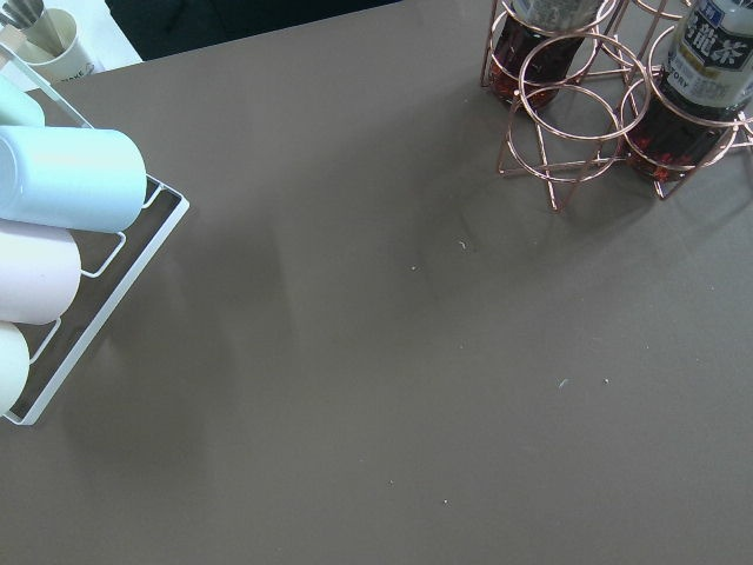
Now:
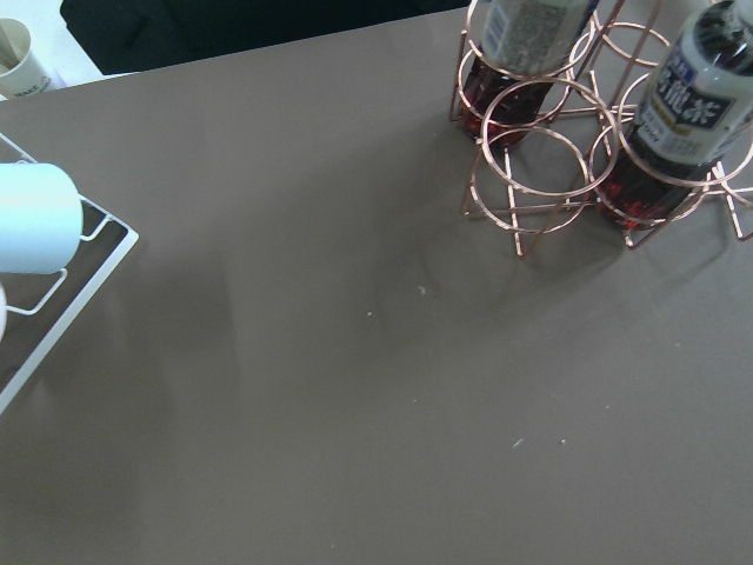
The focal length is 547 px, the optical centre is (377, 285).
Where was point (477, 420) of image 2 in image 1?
[519, 364]
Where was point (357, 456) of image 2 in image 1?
[406, 400]
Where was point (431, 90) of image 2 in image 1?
[462, 57]
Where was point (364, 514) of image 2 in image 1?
[416, 454]
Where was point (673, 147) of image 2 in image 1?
[702, 91]
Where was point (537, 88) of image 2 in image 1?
[565, 47]
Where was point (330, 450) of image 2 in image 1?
[380, 395]
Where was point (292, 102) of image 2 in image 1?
[329, 75]
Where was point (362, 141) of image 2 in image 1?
[398, 108]
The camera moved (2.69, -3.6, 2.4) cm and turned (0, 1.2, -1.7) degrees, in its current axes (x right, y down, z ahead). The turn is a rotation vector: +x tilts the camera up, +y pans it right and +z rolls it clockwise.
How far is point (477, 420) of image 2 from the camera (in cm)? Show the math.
Match in image 1: (519, 364)
Lens distortion: small
Without the rotation = (519, 364) rotated by (0, -1.2, 1.7) degrees = (504, 368)
Disparity in y = 368 - 420 = -52 px
Pixels from centre = 368 - 285 = 83 px
Depth = (focal length * move down - pixels from centre * move ahead) / disparity = (547 * (-3.6) - 83 * 2.4) / (-52) = (-1969.2 - 199.2) / (-52) = -2168.4 / (-52) = 41.7 cm
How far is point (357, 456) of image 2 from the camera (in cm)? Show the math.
Match in image 1: (406, 400)
Lens distortion: small
Without the rotation = (406, 400) rotated by (0, -1.2, 1.7) degrees = (391, 401)
Disparity in y = 401 - 456 = -55 px
Pixels from centre = 401 - 285 = 116 px
Depth = (focal length * move down - pixels from centre * move ahead) / disparity = (547 * (-3.6) - 116 * 2.4) / (-55) = (-1969.2 - 278.4) / (-55) = -2247.6 / (-55) = 40.9 cm
